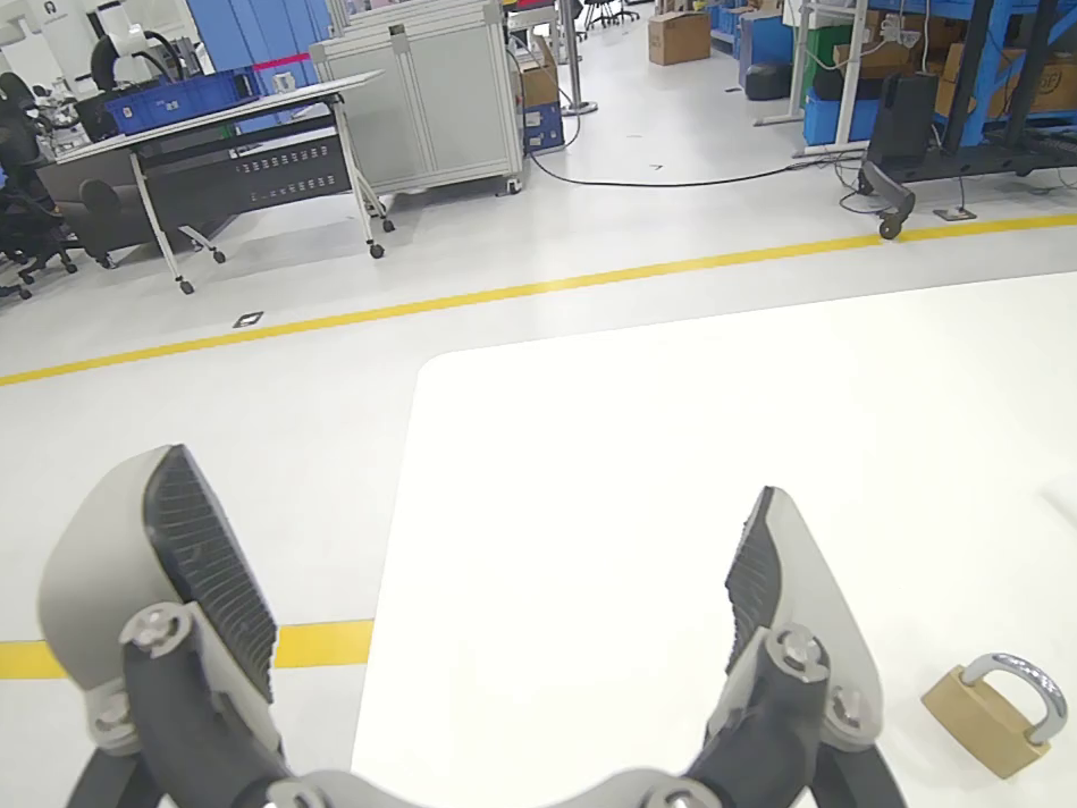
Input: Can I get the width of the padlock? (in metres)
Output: approximately 0.045 meters
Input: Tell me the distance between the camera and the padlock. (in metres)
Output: approximately 0.217 meters
